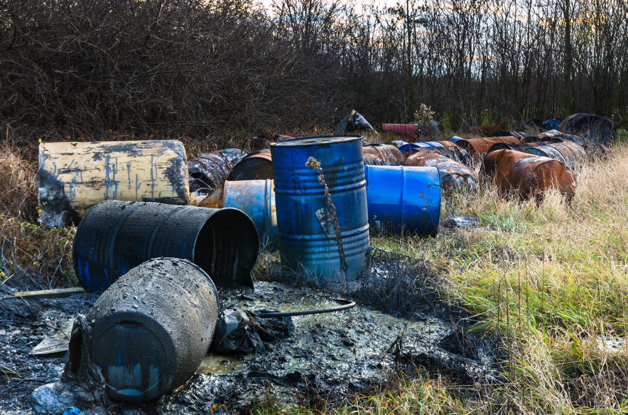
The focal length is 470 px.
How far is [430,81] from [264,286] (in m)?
13.5

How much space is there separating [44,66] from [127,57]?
109 cm

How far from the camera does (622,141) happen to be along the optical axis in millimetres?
10320

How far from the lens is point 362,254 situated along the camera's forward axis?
12.6 ft

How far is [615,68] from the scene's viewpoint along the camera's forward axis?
44.4 ft

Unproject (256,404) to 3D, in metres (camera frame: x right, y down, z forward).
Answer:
(-0.26, 0.88, 2.12)

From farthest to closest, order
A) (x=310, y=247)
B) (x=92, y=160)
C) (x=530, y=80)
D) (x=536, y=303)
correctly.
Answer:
1. (x=530, y=80)
2. (x=92, y=160)
3. (x=310, y=247)
4. (x=536, y=303)

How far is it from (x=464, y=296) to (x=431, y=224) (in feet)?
5.13

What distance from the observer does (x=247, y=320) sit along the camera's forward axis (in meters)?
2.66

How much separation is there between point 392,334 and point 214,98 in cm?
643

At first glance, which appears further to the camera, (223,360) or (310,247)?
(310,247)

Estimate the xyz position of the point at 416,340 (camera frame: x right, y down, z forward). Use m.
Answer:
(0.58, 0.76, 2.68)

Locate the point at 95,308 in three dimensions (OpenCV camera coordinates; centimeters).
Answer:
(-96, 44, 208)

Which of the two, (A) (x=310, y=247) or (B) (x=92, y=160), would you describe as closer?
(A) (x=310, y=247)

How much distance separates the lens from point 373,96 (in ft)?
51.7

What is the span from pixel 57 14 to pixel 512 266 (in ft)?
20.9

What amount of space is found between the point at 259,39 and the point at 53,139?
4594mm

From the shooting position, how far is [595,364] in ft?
7.47

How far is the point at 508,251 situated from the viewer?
13.1 ft

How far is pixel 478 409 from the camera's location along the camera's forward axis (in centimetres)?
196

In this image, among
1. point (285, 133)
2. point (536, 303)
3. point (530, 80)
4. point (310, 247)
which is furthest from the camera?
point (530, 80)

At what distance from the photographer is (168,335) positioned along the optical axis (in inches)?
77.9

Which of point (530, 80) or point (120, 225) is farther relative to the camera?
point (530, 80)
